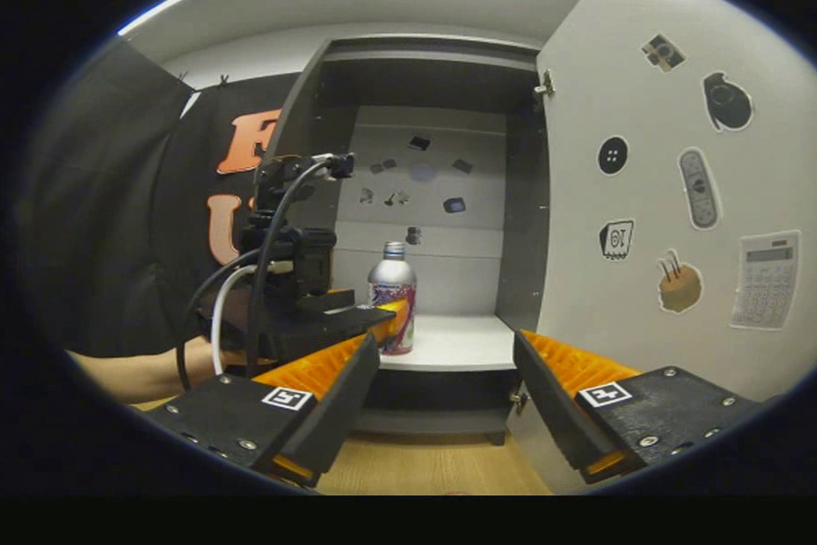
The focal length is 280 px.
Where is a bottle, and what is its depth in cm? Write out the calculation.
Position in the image: (389, 278)
Endpoints: (369, 298), (415, 298)
Span in pixels = 415 - 369 = 46 px
Physical span ≈ 6.5 cm
Depth = focal length · physical span / span in pixels = 280 · 6.5 / 46 = 39.6 cm
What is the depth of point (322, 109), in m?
0.409
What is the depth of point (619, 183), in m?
0.212
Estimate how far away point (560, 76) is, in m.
0.294
